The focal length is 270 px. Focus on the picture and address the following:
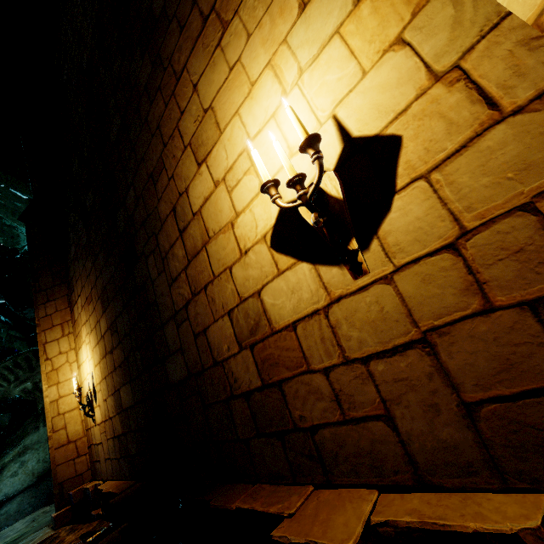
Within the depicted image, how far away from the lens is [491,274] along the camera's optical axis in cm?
111

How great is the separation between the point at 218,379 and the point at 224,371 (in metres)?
0.14

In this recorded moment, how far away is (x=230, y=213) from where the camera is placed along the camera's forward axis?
2.24 m

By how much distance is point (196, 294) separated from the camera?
264 cm

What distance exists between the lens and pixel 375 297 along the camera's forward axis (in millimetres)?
1435

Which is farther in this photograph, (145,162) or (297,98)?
(145,162)

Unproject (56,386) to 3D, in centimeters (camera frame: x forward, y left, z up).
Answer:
(627, 497, -264)

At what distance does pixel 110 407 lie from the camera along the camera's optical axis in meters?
4.71

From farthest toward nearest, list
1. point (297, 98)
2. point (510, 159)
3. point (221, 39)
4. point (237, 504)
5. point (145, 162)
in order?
point (145, 162), point (221, 39), point (237, 504), point (297, 98), point (510, 159)

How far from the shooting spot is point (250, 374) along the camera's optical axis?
2.15m

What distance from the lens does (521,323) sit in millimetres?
1052

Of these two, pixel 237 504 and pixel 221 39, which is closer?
pixel 237 504

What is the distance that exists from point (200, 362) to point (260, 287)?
117 centimetres

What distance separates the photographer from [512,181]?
1047 mm

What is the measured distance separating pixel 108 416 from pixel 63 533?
237cm

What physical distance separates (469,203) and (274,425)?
1837mm

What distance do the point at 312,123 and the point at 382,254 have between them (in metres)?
0.92

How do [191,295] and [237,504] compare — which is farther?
[191,295]

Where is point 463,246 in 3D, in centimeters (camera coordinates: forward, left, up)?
(117, -83, 11)

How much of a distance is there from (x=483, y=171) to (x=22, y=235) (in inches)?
750

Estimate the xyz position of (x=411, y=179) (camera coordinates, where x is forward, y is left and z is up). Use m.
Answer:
(1.29, -0.67, 0.44)

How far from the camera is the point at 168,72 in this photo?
114 inches

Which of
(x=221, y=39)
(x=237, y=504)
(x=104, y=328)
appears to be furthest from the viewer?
(x=104, y=328)
